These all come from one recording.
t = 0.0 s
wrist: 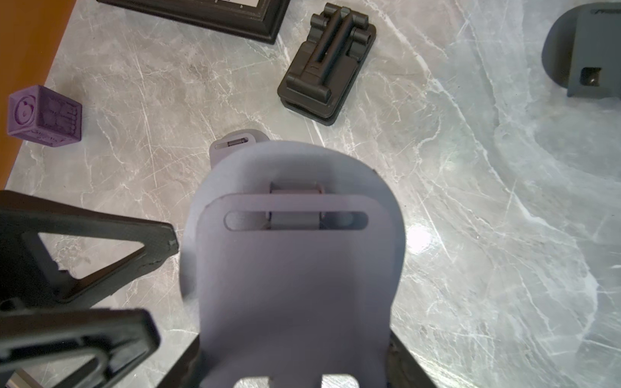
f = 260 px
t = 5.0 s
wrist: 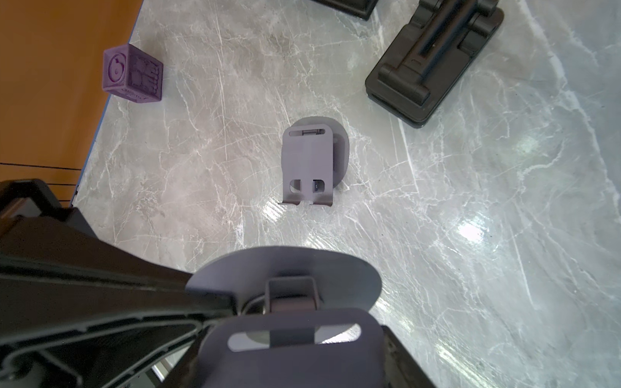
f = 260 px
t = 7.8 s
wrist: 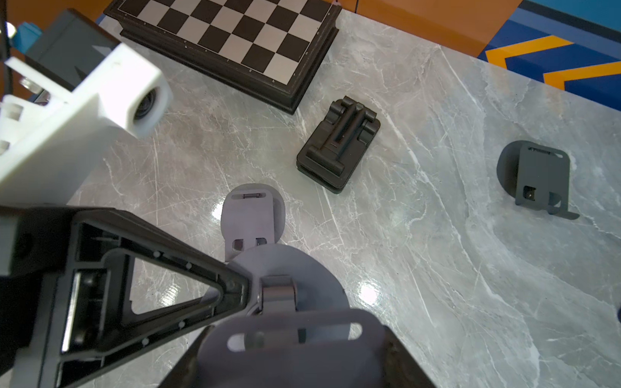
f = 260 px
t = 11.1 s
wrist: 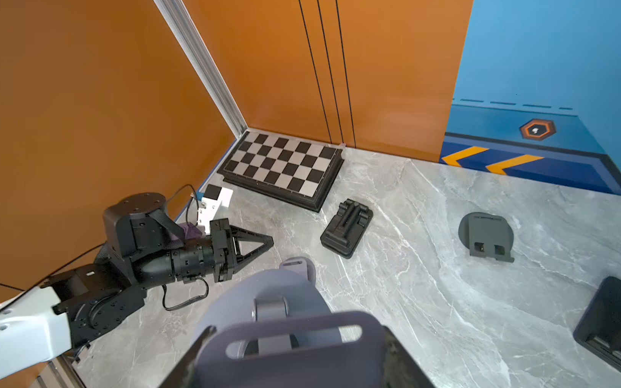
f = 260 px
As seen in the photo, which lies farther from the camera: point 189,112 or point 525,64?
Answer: point 189,112
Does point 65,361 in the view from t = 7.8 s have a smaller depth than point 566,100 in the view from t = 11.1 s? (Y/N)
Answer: Y
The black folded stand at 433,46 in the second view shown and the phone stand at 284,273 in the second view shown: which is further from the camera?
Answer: black folded stand
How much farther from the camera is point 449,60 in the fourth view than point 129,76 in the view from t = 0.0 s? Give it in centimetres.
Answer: 8.0
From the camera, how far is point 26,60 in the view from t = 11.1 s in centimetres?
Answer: 43.2
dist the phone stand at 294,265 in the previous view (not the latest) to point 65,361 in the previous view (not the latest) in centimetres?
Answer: 10.7
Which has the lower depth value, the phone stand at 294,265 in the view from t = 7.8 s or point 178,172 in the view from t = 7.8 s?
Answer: phone stand at 294,265 in the view from t = 7.8 s
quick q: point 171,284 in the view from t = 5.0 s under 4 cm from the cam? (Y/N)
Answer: N
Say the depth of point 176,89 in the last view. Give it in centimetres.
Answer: 67.5
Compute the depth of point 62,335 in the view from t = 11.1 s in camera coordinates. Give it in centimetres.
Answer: 25.6
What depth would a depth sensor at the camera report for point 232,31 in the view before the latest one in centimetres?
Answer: 35.6
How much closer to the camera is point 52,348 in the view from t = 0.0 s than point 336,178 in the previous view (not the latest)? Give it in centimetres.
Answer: 25.3
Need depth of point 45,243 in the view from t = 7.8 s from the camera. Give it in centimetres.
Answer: 8.3
